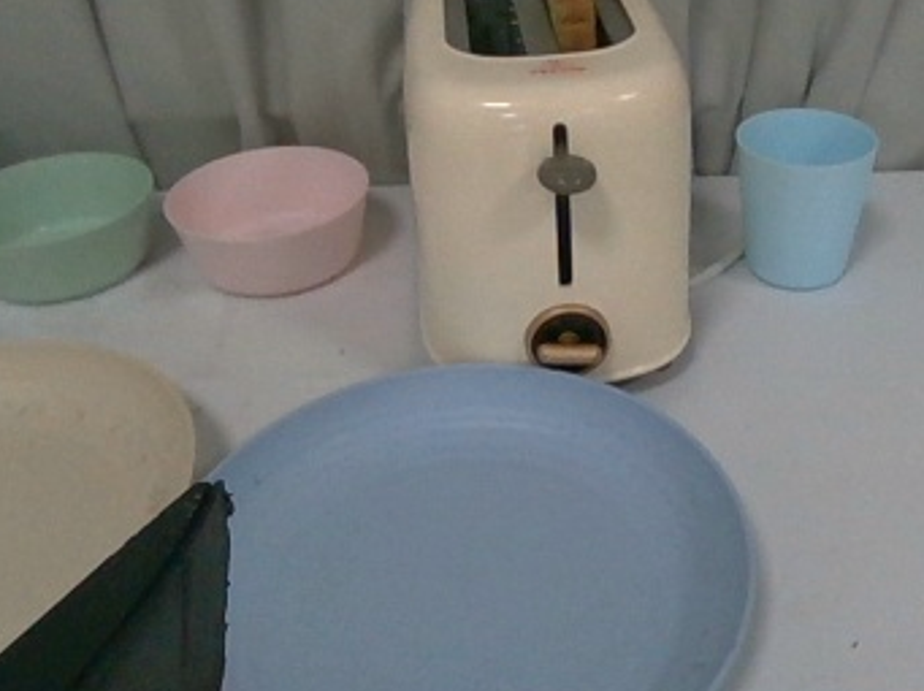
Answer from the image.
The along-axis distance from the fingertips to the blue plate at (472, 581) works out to 227 mm.
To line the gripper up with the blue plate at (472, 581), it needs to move 36 mm left.
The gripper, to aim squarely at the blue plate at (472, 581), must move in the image down.
